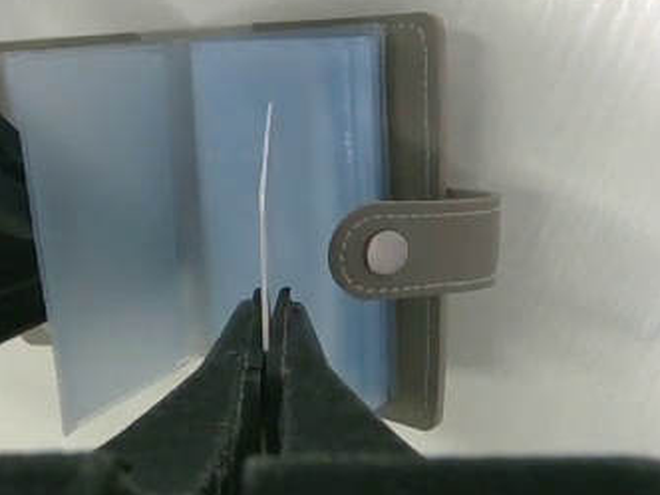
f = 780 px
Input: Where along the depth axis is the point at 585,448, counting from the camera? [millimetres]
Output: Approximately 220 millimetres.
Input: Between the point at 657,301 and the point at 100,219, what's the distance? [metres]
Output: Approximately 0.14 metres.
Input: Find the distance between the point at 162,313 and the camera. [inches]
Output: Approximately 9 inches.
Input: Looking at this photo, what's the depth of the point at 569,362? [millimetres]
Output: Approximately 215 millimetres.
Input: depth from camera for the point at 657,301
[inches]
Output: Approximately 8 inches.
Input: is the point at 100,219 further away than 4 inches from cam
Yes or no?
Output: Yes.
